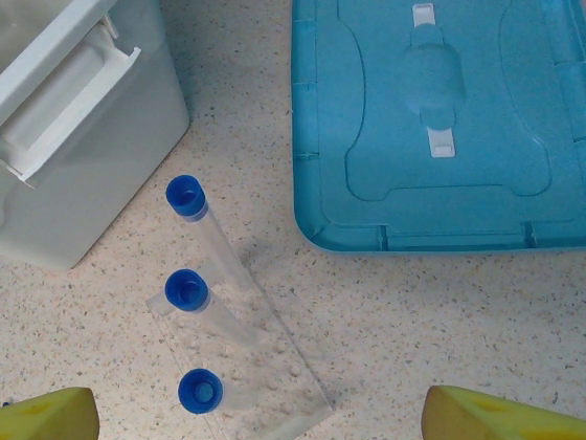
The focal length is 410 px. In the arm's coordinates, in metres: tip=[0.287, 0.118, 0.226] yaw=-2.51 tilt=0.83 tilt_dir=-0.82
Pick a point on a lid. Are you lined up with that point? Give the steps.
Lid: at (441, 117)
Going straight down, the gripper lands at: (297, 408)
Offset right in the picture ≈ 0.133 m
Offset up in the picture ≈ 0.227 m
Picture right, in the arm's axes = (cos(yaw), sin(yaw)) = (cos(-2.51), sin(-2.51)) = (-0.807, -0.590)
Picture up, in the arm's axes = (-sin(yaw), cos(yaw)) = (0.590, -0.807)
Move = offset right · picture right + offset up · picture up = 0.133 · (-0.807, -0.590) + 0.227 · (0.590, -0.807) = (0.027, -0.262) m
New position = tip + move = (0.287, 0.118) + (0.027, -0.262) = (0.314, -0.144) m
Distance to move = √(0.027² + (-0.262)²) = 0.263 m
Lined up (within 0.02 m)? 0.263 ≥ 0.02, so no
